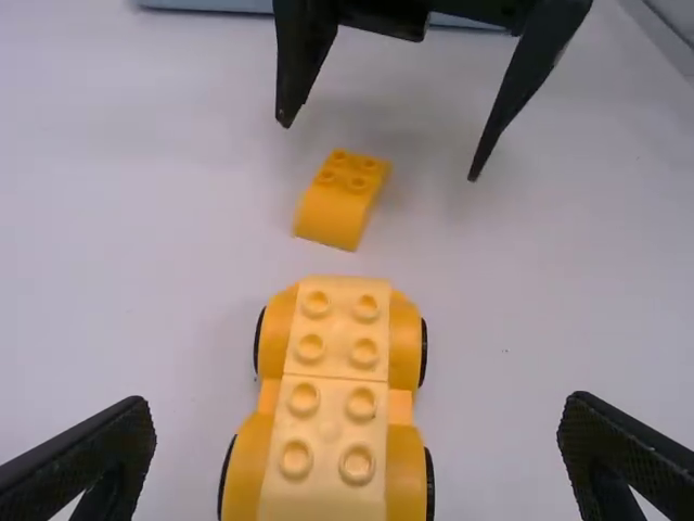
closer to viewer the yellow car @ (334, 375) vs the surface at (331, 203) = yellow car @ (334, 375)
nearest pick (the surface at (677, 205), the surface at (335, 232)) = surface at (335, 232)
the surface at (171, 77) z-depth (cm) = 30.8
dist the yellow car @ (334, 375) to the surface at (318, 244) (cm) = 9.6
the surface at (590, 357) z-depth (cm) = 17.8
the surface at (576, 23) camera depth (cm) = 16.3
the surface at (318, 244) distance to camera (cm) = 21.1
